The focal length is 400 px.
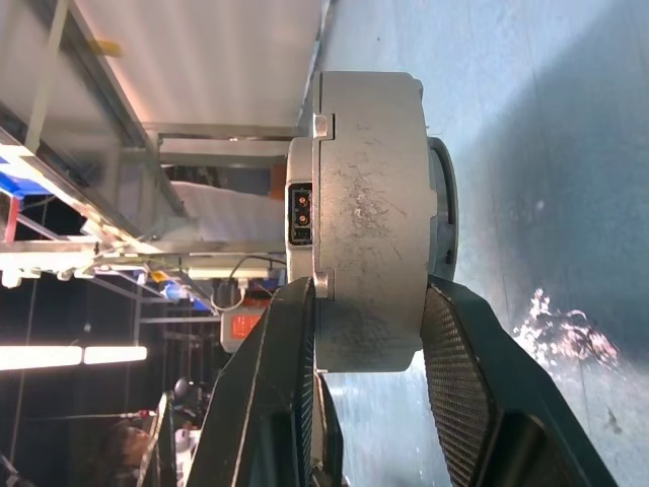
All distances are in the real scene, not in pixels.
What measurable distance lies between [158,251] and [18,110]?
440 millimetres

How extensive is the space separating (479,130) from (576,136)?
2.65 inches

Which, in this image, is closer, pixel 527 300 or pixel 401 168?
pixel 401 168

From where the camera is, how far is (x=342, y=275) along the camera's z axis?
9.1 centimetres

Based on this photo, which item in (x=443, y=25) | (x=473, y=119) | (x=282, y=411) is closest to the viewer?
(x=282, y=411)

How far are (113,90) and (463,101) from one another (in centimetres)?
79.2

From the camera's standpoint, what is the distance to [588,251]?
0.13 m

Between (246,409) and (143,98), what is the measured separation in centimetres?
96.8

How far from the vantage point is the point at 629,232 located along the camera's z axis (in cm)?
11.7

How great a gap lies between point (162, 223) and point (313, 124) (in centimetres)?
91.3

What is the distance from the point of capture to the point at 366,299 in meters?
0.09

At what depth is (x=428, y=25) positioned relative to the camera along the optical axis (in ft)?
0.86

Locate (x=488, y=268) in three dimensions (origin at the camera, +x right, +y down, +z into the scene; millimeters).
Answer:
(79, 12, 188)

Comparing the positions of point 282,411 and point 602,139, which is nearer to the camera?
point 282,411

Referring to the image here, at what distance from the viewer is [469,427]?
0.07 meters

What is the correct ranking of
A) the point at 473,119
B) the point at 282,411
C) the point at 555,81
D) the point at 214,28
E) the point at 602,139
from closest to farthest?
1. the point at 282,411
2. the point at 602,139
3. the point at 555,81
4. the point at 473,119
5. the point at 214,28

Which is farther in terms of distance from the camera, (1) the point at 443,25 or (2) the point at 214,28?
(2) the point at 214,28

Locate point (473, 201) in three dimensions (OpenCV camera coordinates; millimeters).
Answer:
(78, -22, 203)

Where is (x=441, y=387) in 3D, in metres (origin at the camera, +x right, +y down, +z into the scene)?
(0.024, 0.029, 0.080)

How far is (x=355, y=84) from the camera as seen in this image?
0.10 m

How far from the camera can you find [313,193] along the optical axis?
0.09 meters

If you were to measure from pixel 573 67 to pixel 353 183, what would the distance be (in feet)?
0.34

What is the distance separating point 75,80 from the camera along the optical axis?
66.5cm
